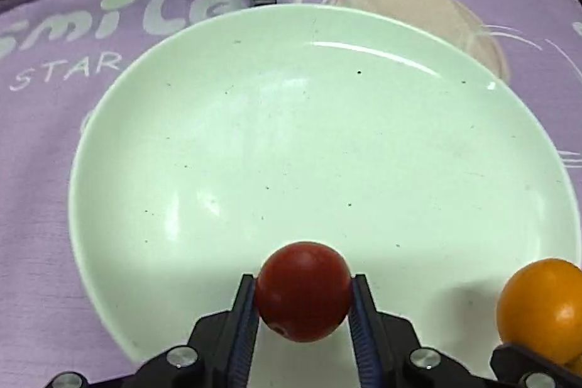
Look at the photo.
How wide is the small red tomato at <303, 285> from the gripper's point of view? Around 28 millimetres across.
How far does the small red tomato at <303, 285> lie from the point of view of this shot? I'd say 106 millimetres.
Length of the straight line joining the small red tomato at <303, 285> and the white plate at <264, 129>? Close to 122 millimetres.
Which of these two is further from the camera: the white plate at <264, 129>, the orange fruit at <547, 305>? My answer is the white plate.
